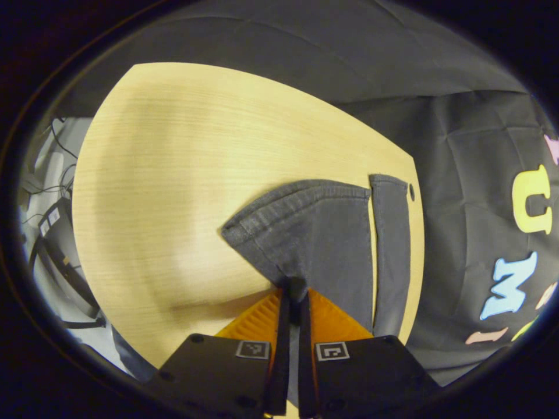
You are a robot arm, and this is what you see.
**Question:** Which of these two is further from the camera: the spot at (243, 202), the wooden table at (163, 175)?
**Answer:** the spot at (243, 202)

**Question:** How far is the spot at (144, 152) from me, looking through this camera?
**Answer:** 4.4 in

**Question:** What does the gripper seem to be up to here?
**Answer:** Handling or folding dark fabric

**Question:** what depth is the spot at (329, 112) at
**Answer:** 10.4 in

**Question:** what is distance of the spot at (209, 295) to the camera
**Answer:** 5.0 in

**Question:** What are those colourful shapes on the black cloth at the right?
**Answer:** They are letters, including a yellow U and a blue M.

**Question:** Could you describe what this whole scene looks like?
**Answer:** A gripper with orange fingers reaches over a pale wooden surface where dark grey fabric is lying. Black cloth with colourful letters on it hangs or lies to the right, and some cables and equipment show at the left edge. The view is rounded with dark corners, like a fisheye lens.

